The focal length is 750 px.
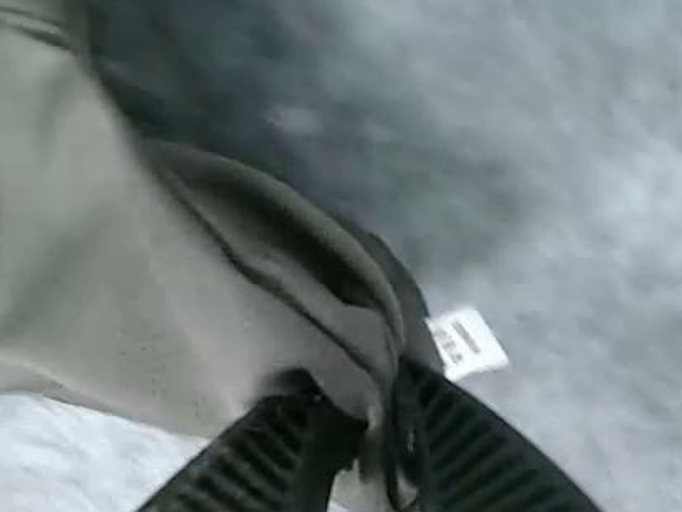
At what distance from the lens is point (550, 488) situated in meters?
0.096

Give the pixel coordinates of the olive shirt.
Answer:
(73, 245)

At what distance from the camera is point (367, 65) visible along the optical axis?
161 mm

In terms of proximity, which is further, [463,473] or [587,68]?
[587,68]

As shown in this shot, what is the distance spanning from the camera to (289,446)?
111 millimetres

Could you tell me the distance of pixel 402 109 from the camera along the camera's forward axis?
164 mm

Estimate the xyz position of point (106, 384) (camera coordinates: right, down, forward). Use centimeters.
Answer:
(-5.6, 3.1, 18.3)

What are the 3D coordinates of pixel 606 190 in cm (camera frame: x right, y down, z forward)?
(6.0, -1.5, 16.7)

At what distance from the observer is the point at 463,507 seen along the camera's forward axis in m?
0.097

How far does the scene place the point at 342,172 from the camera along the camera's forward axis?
0.176 metres

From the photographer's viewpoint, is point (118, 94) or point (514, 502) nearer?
point (514, 502)

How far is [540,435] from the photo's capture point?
20.8cm

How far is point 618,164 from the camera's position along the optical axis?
0.163 meters

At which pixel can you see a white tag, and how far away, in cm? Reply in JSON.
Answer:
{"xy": [464, 341], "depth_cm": 19.6}

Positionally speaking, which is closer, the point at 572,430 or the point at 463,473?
the point at 463,473

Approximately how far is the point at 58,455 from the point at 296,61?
0.161 m

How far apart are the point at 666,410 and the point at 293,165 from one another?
119 millimetres

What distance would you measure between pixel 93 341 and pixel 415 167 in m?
0.085

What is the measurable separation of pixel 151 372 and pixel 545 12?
0.119 m
